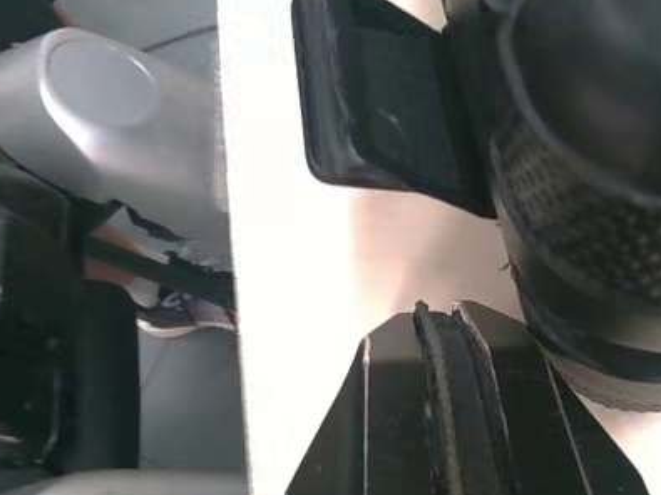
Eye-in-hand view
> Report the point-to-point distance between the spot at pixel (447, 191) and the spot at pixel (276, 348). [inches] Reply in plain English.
That's roughly 2.0 inches.
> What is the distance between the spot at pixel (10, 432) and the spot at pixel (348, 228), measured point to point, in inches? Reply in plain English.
About 7.8 inches, straight-line.
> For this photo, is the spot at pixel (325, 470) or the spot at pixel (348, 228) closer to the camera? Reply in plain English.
The spot at pixel (325, 470).
